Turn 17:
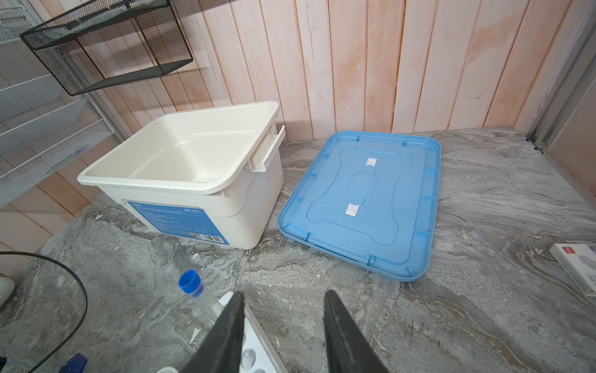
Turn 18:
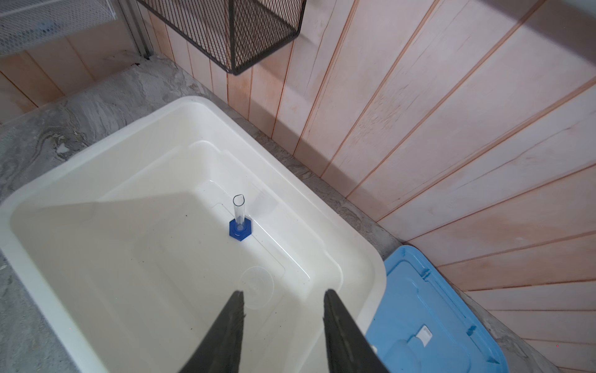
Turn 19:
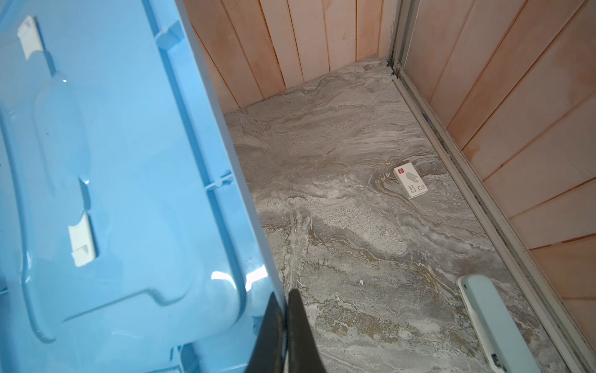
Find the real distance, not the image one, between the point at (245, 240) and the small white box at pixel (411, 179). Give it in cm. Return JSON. {"answer_cm": 36.2}
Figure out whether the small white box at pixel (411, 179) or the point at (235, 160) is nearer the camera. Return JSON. {"answer": "point at (235, 160)"}
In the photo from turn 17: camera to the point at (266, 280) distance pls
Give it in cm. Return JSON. {"answer_cm": 33.5}
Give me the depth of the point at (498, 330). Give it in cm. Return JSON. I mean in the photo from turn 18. {"answer_cm": 39.0}
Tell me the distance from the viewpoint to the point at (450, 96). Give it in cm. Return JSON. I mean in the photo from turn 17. {"answer_cm": 45.5}
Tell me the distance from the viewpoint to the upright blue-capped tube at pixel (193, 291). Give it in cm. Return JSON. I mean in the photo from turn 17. {"answer_cm": 17.6}
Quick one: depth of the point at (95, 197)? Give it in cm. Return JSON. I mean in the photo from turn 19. {"answer_cm": 12.4}
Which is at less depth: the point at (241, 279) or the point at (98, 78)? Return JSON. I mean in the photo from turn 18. {"answer": "point at (241, 279)"}
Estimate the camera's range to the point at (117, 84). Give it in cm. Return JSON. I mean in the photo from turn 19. {"answer_cm": 11.5}
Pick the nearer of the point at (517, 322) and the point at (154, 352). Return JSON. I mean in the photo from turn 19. {"answer": "point at (154, 352)"}
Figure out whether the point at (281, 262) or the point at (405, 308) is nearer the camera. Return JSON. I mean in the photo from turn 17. {"answer": "point at (405, 308)"}
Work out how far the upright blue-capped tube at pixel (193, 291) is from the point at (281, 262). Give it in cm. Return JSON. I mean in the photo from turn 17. {"answer_cm": 19.3}
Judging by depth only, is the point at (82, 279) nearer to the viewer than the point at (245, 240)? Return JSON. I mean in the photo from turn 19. {"answer": false}
